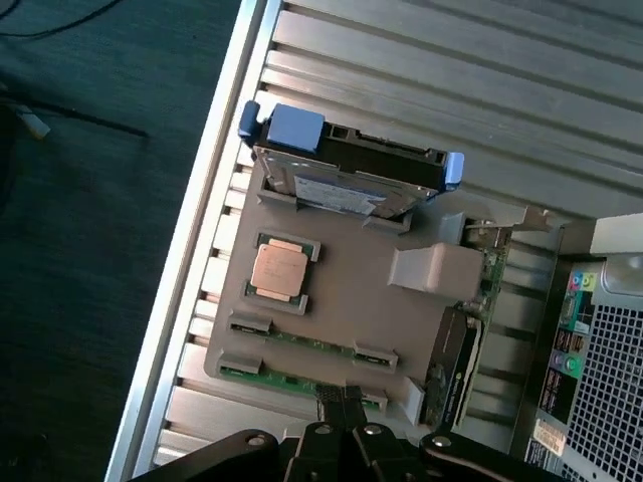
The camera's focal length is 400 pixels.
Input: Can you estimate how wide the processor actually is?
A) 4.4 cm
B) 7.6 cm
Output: A
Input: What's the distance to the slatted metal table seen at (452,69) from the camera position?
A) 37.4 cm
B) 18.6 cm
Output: A
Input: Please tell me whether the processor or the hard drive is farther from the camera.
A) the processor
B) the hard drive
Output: A
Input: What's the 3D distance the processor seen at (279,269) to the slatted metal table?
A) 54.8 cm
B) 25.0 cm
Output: B
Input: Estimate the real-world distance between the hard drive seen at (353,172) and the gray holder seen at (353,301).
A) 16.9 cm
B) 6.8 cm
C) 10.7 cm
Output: A
